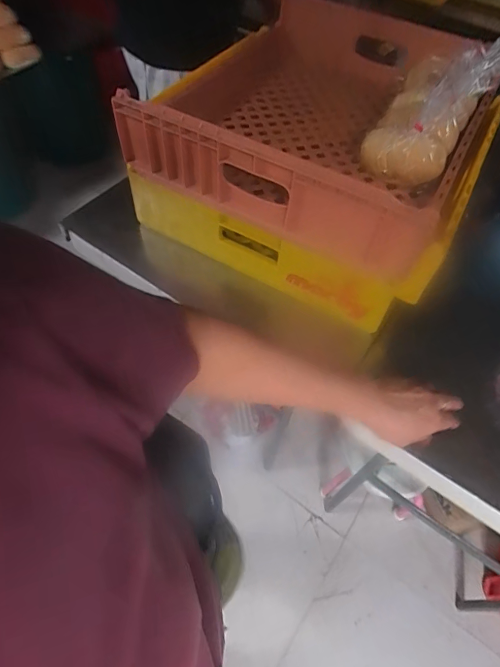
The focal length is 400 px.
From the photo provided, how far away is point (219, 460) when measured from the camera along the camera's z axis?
1.13 m

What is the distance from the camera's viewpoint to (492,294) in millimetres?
1145

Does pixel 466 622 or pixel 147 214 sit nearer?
pixel 147 214

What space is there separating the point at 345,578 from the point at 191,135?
111.0cm

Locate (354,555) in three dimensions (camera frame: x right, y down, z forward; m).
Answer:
(0.283, 0.594, 1.094)

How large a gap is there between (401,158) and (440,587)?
1.05 metres

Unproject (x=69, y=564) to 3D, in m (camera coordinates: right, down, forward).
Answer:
(-0.072, 0.092, 0.163)

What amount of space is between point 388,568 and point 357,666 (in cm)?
22.6

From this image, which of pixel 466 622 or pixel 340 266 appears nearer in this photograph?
pixel 340 266

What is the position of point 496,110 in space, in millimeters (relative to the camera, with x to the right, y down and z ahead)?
(435, -395, 678)

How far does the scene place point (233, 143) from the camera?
51.4cm

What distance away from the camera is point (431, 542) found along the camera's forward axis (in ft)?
3.56

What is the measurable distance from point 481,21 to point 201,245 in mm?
979

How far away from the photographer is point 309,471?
45.75 inches

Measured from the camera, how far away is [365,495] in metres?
1.16

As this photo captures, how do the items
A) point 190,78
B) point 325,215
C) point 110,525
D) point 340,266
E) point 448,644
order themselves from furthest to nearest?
point 448,644, point 190,78, point 340,266, point 325,215, point 110,525

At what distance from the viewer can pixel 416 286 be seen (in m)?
0.55

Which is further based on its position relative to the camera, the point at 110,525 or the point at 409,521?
the point at 409,521

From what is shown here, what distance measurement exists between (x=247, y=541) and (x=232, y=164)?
0.98 m

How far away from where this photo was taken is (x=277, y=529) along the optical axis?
1121 millimetres

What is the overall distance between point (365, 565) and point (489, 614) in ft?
1.00

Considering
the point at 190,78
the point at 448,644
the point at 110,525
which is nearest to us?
the point at 110,525

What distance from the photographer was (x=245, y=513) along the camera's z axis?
112.7 centimetres
